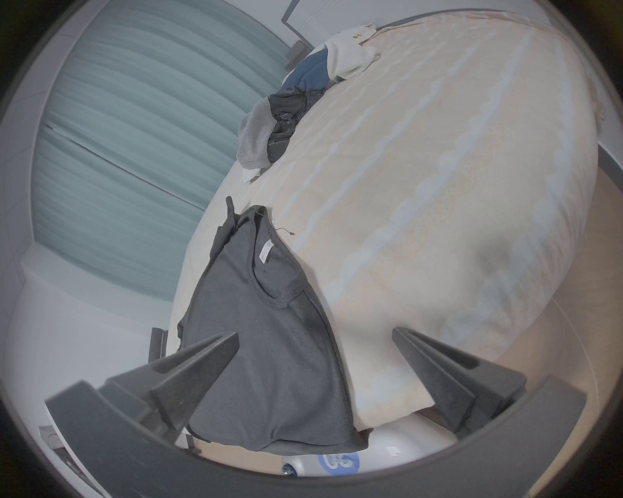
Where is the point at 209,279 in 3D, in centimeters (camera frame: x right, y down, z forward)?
(-25.6, 7.9, 38.4)

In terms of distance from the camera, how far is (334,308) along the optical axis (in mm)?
126

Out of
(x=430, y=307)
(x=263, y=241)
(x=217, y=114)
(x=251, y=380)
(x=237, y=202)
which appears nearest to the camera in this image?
(x=430, y=307)

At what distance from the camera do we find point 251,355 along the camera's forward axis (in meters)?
0.17

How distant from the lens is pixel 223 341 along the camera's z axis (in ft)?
0.24

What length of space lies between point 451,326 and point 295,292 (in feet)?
0.41

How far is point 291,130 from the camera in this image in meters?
0.38

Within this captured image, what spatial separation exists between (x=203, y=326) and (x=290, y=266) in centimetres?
29.9

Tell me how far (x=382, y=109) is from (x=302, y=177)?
0.15m

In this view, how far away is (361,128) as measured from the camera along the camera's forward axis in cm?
18.9

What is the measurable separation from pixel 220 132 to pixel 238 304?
1567 mm

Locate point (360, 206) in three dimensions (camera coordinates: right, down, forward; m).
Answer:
(0.045, -0.038, 0.144)

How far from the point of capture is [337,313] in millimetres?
123

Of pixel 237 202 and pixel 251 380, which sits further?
pixel 237 202

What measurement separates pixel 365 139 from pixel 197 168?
1646mm

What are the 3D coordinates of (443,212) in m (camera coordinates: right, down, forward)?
(0.086, -0.024, 0.091)

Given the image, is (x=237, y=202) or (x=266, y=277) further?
(x=237, y=202)

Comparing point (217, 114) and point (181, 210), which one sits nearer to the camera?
point (217, 114)

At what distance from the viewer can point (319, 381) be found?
0.11m

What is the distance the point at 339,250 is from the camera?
0.470 feet

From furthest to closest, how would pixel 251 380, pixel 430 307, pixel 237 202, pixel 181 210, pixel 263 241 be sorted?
pixel 181 210
pixel 237 202
pixel 263 241
pixel 251 380
pixel 430 307

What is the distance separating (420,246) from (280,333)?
0.14m

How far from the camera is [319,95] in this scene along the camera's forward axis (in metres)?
0.38
